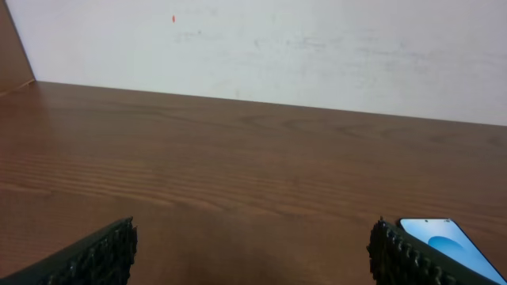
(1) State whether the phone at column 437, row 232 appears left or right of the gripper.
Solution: right
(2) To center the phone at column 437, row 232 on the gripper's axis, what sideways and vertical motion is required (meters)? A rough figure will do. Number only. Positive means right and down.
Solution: [0.22, 0.16]
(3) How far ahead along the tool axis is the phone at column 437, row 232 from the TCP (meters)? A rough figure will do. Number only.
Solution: 0.16
